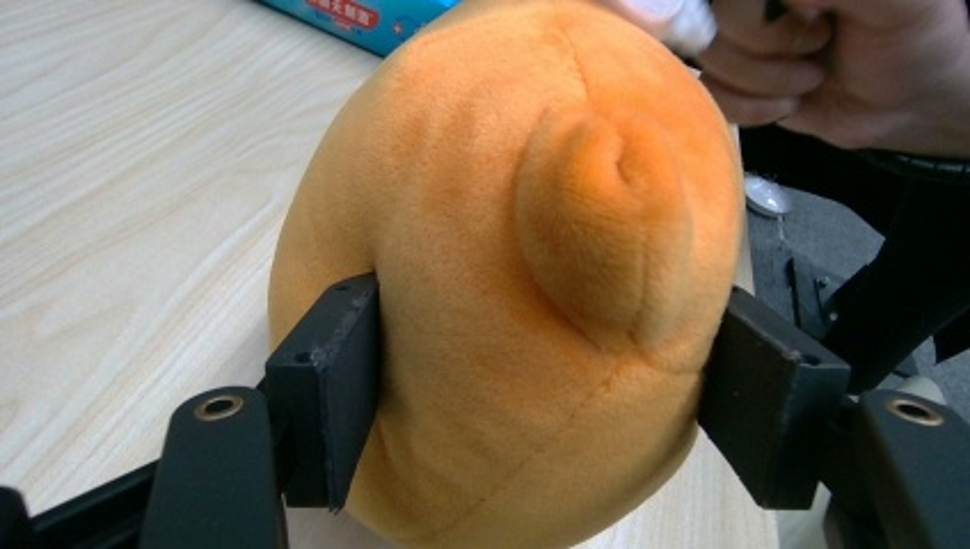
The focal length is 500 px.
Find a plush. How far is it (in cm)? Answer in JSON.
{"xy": [520, 184], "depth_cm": 7.2}
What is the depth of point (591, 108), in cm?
7.3
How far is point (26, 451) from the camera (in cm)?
13.5
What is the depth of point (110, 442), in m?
0.141
